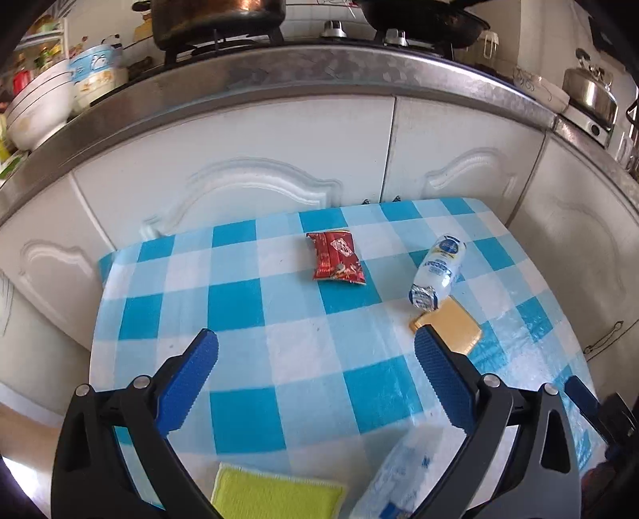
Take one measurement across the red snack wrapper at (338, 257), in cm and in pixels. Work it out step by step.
Physical span ≈ 4.6 cm
Edge pixels: (315, 261), (357, 255)
Span in the image = √((357 - 315)² + (261 - 255)²) = 42 px
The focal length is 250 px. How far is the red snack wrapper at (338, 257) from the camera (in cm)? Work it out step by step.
Depth = focal length · physical span / span in the image = 250 · 4.6 / 42 = 27.4 cm
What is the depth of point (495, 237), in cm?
30.3
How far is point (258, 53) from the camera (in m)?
0.15
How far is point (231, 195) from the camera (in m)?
0.28
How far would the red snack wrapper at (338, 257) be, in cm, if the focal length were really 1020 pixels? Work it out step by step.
Depth = focal length · physical span / span in the image = 1020 · 4.6 / 42 = 111.7 cm
